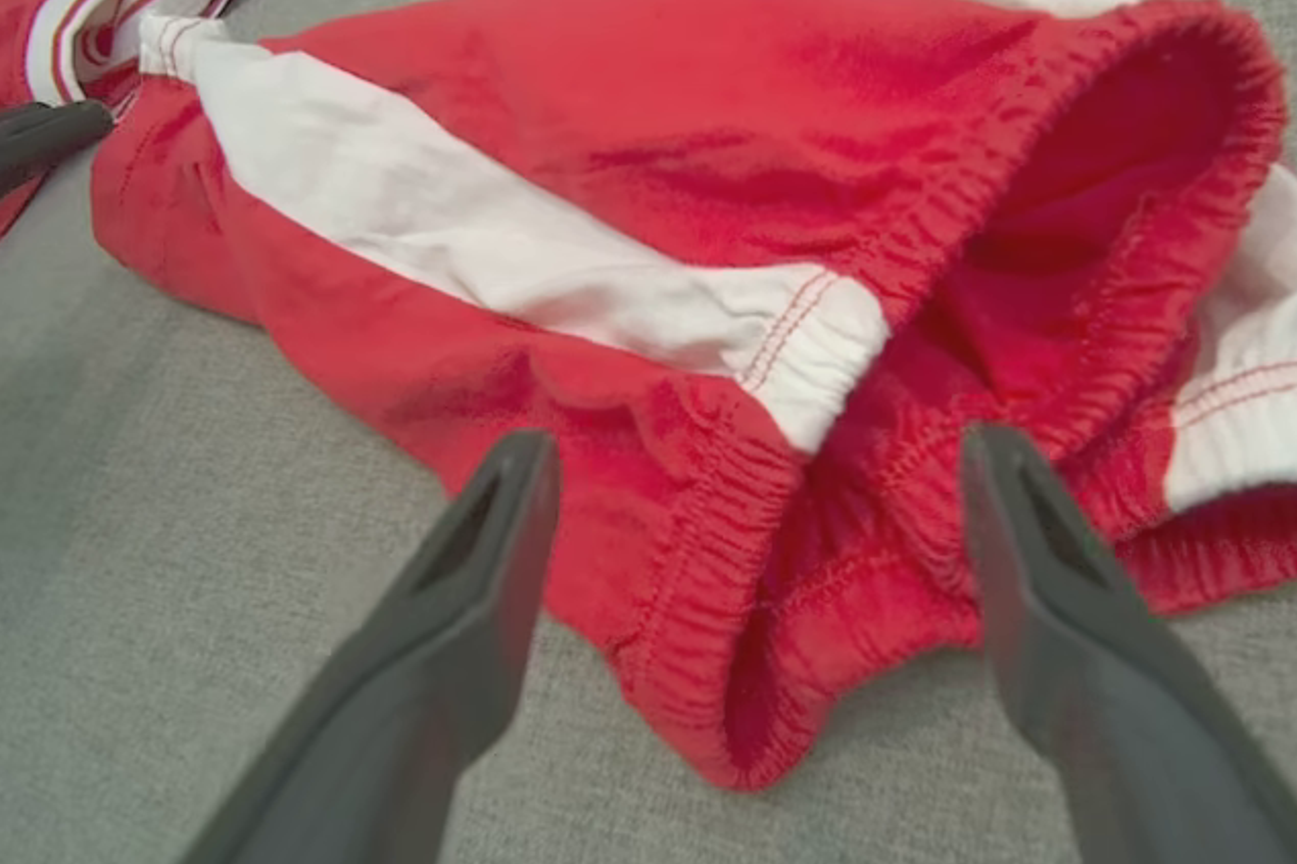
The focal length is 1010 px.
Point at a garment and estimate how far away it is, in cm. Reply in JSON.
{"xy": [791, 190], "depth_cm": 16.4}
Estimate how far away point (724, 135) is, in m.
0.170
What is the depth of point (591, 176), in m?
0.187
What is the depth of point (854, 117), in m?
0.165
